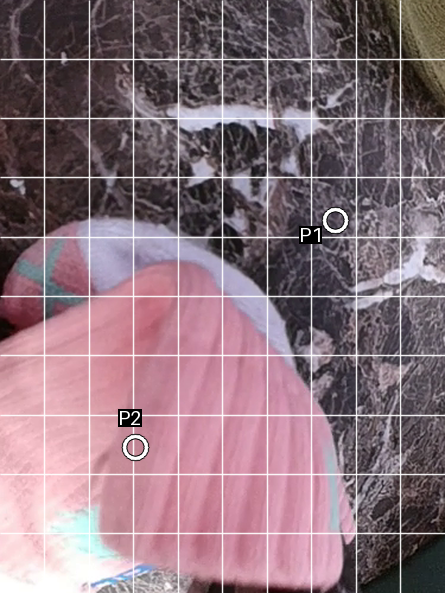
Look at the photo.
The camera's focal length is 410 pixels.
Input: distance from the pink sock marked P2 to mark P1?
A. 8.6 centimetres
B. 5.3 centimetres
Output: A. 8.6 centimetres
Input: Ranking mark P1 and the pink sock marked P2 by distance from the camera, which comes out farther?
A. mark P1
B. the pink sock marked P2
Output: A. mark P1
